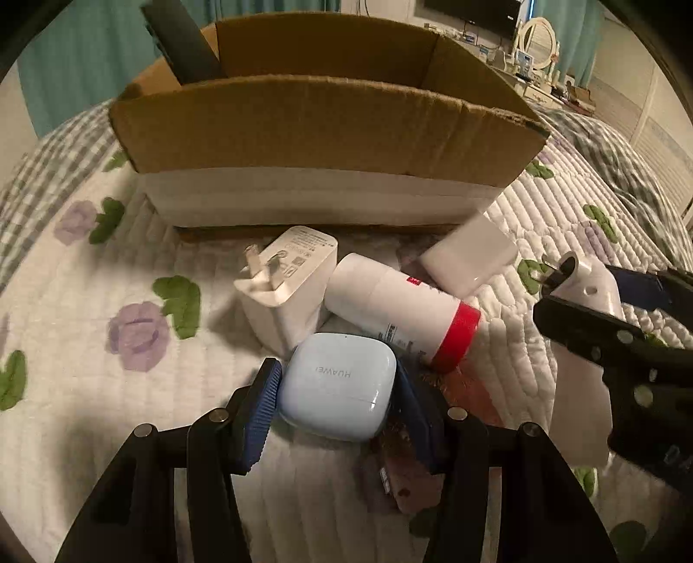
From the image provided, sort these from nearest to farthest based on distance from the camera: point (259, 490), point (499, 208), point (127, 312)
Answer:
point (259, 490), point (127, 312), point (499, 208)

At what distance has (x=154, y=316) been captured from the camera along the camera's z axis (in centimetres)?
12.3

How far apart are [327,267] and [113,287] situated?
0.134 meters

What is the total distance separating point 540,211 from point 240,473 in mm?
276

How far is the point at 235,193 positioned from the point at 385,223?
85mm

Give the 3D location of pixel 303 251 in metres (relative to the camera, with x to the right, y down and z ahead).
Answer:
(-0.015, -0.021, 0.120)

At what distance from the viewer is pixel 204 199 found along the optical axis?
11.7cm

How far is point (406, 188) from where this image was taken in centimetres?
12.2

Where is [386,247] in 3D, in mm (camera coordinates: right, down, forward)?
(33, -32, 171)

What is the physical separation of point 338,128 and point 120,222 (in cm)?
16.9

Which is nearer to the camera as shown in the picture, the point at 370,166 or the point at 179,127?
the point at 179,127

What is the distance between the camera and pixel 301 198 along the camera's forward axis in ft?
0.411

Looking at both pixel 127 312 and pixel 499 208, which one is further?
pixel 499 208

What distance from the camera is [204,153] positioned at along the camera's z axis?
0.090m

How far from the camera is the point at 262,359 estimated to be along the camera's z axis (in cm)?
12.8

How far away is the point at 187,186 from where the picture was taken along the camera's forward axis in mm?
107

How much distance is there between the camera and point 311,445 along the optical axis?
4.17 inches

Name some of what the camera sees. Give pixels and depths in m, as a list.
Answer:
- red cap [458, 337]: 0.108 m
- pale blue earbud case [338, 389]: 0.099 m
